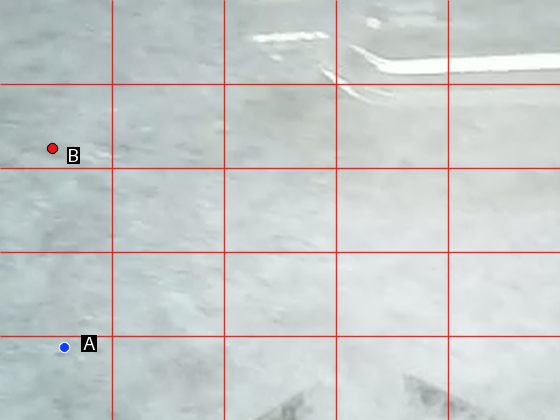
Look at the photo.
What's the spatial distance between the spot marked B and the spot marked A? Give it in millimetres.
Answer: about 55 mm
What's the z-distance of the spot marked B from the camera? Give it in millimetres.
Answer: about 233 mm
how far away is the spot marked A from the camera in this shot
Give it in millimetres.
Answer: about 203 mm
